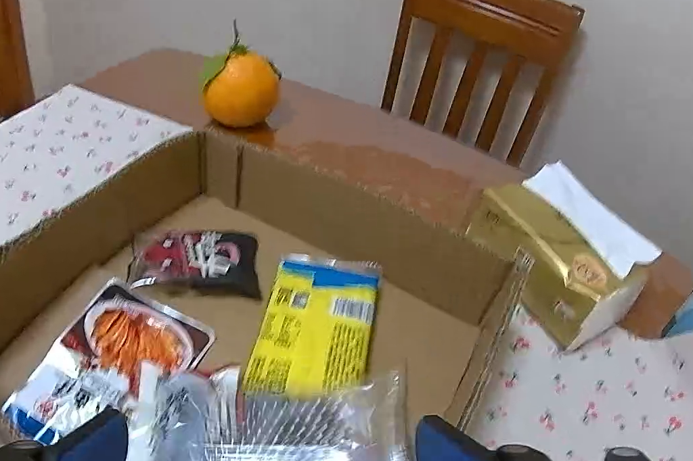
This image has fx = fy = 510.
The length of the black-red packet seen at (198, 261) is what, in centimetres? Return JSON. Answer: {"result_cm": 8.0}
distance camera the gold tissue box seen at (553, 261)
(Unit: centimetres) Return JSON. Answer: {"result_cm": 32.2}
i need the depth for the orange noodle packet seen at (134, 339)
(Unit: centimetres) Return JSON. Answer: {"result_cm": 28.9}
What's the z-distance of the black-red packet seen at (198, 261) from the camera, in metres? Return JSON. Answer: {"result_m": 0.323}
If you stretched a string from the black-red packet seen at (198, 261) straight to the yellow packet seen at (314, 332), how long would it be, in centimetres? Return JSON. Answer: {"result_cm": 9.0}
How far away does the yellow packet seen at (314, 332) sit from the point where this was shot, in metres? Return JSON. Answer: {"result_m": 0.291}
